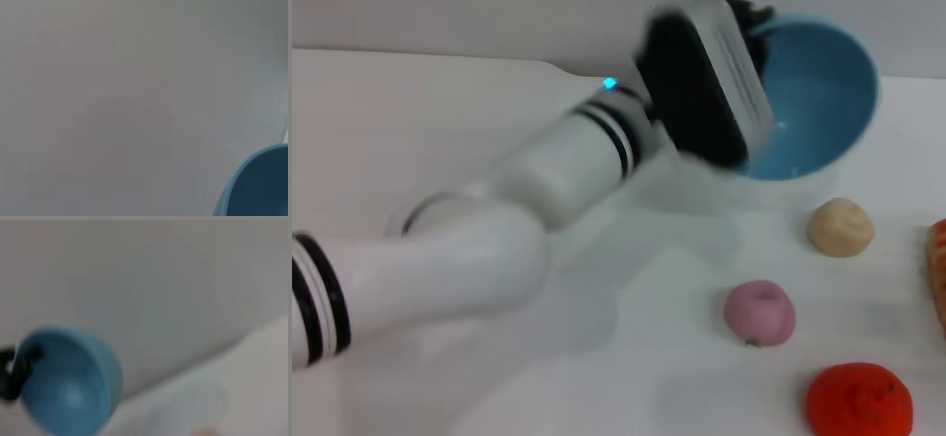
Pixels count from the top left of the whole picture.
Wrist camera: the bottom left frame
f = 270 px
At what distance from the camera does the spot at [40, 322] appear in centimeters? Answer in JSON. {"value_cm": 52.4}
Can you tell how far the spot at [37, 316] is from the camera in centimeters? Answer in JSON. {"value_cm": 51.9}
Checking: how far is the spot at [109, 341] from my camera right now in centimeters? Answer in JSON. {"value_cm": 52.5}
